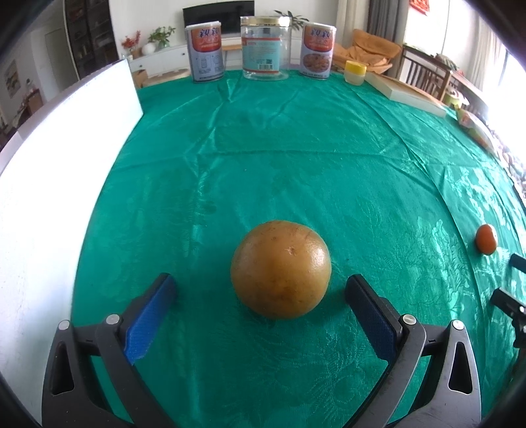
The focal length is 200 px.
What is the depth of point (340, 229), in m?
0.133
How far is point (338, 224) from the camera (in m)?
0.135
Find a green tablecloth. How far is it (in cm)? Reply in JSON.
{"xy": [279, 158], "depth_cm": 17.3}
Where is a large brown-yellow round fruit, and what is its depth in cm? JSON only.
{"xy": [280, 269], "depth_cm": 7.6}
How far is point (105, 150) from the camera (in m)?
0.160
